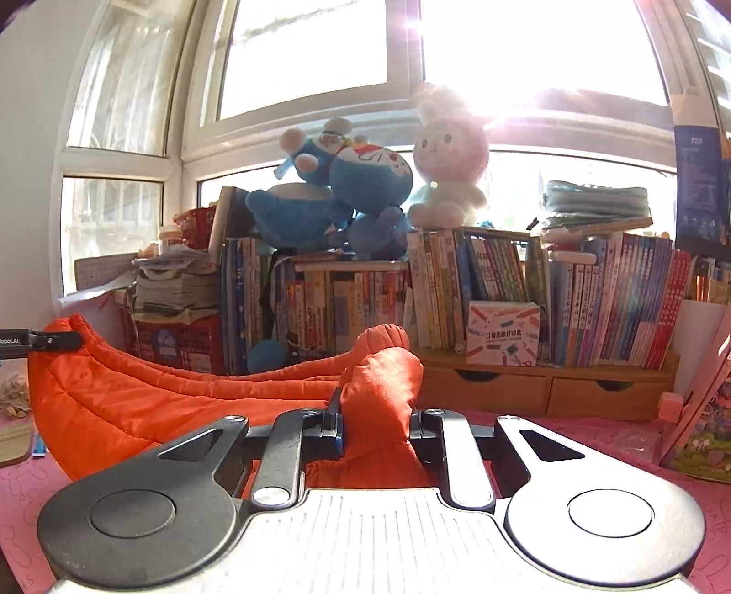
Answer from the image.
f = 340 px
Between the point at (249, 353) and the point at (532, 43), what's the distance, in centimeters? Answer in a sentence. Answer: Measured in 3D, the distance from the point at (249, 353) to the point at (532, 43) is 90.2 cm.
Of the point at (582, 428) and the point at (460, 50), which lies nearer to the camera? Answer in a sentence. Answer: Looking at the point at (582, 428) and the point at (460, 50), what sits nearer the lens is the point at (582, 428).
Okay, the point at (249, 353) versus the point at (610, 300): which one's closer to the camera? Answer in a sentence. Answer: Of the point at (249, 353) and the point at (610, 300), the shallower in depth is the point at (610, 300).
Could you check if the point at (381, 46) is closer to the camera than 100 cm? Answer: Yes
